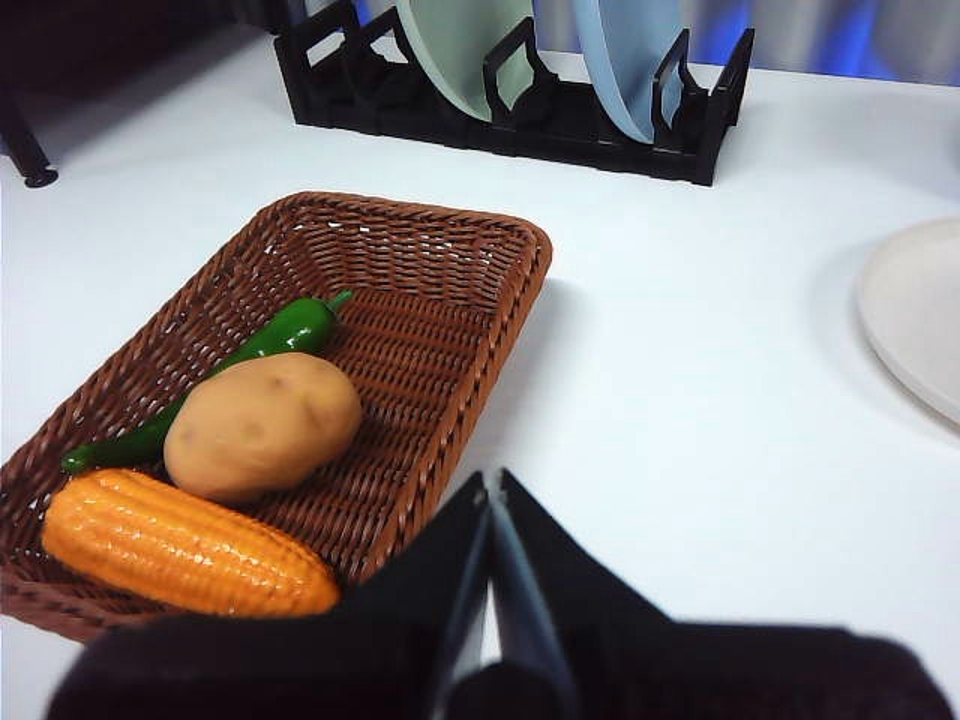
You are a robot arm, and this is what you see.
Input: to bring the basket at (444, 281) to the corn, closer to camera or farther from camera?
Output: closer
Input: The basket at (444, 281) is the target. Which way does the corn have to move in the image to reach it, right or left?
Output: right
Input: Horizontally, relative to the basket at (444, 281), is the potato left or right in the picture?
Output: left
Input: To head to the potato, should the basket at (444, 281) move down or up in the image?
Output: down
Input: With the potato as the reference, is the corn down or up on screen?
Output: down
